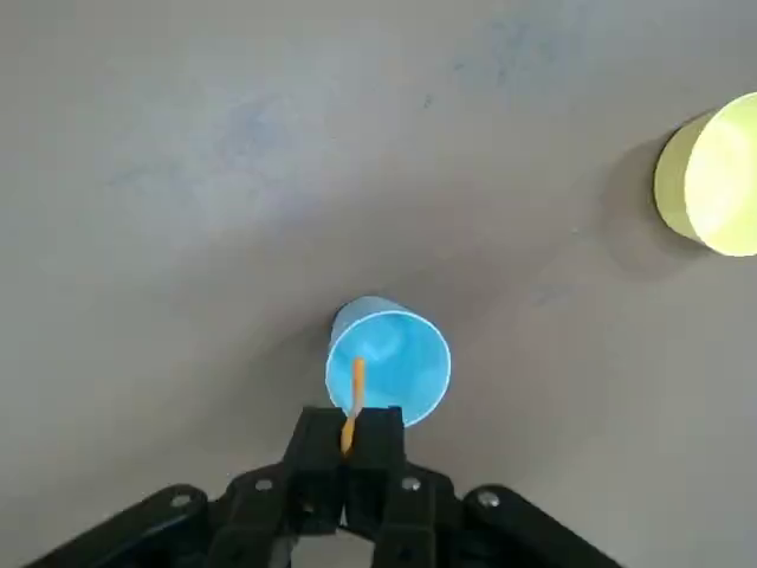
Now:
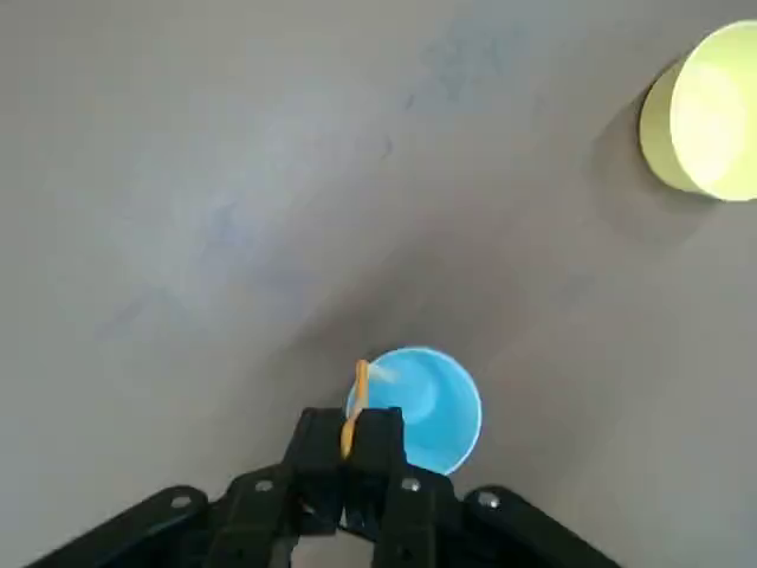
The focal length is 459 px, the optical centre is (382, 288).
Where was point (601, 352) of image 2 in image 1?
[559, 361]
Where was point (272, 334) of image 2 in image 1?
[261, 246]
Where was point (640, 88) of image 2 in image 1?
[663, 131]
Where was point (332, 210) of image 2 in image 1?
[355, 146]
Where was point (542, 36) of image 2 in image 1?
[597, 50]
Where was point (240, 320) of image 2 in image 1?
[235, 222]
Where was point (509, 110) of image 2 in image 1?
[546, 109]
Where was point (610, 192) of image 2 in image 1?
[613, 216]
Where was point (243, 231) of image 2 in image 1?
[264, 137]
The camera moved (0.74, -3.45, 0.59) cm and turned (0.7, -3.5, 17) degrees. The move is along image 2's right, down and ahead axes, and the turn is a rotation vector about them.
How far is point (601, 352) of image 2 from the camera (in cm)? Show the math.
Match in image 1: (559, 361)
Lens distortion: small
Corrected for the turn = (559, 361) rotated by (-0.7, 3.5, -17) degrees = (607, 308)
Parallax in y = 308 − 352 = -44 px
Pixels from centre = 308 − 288 = 20 px
Depth = (focal length × move down − pixels from centre × move ahead) ÷ parallax = (459 × (-3.45) − 20 × 0.59) ÷ (-44) = (-1583.55 − 11.8) ÷ (-44) = -1595.35 ÷ (-44) = 36.3 cm
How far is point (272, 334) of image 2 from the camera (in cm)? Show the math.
Match in image 1: (261, 246)
Lens distortion: small
Corrected for the turn = (261, 246) rotated by (-0.7, 3.5, -17) degrees = (284, 285)
Parallax in y = 285 − 334 = -49 px
Pixels from centre = 285 − 288 = -3 px
Depth = (focal length × move down − pixels from centre × move ahead) ÷ parallax = (459 × (-3.45) − (-3) × 0.59) ÷ (-49) = (-1583.55 − (-1.77)) ÷ (-49) = -1581.78 ÷ (-49) = 32.3 cm
